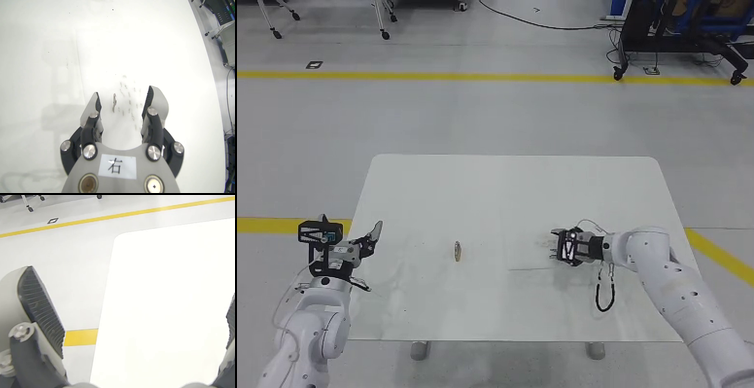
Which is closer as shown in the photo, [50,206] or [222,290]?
[222,290]

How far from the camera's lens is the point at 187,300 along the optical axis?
0.34 meters

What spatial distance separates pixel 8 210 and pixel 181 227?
3.35 meters

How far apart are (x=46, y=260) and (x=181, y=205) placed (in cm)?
144.3

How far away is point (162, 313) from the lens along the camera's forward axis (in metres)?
0.33

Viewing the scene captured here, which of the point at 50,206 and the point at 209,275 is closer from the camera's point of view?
the point at 209,275

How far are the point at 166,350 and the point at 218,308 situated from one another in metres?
0.11

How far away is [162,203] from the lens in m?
2.05

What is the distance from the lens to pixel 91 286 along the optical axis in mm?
1451

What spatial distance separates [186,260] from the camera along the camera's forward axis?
396 mm

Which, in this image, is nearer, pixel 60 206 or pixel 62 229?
pixel 62 229

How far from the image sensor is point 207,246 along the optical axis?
1.329ft

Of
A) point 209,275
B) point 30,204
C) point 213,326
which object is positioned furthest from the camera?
point 30,204

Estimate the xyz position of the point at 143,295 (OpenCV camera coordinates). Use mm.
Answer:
(49, 7, 369)

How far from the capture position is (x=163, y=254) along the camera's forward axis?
422 millimetres

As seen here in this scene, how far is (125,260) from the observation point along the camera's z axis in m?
0.44

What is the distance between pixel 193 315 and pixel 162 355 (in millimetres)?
82

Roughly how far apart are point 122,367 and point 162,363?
0.195 ft

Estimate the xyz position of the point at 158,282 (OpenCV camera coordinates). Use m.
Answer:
(0.080, -0.018, 0.378)

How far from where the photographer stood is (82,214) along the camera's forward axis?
2.33 metres

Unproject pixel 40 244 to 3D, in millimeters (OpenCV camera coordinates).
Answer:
(-780, -480, 2062)

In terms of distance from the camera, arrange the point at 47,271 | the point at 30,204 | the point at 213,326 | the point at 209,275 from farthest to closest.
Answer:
the point at 30,204
the point at 47,271
the point at 209,275
the point at 213,326

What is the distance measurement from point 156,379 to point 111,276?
22.5 centimetres
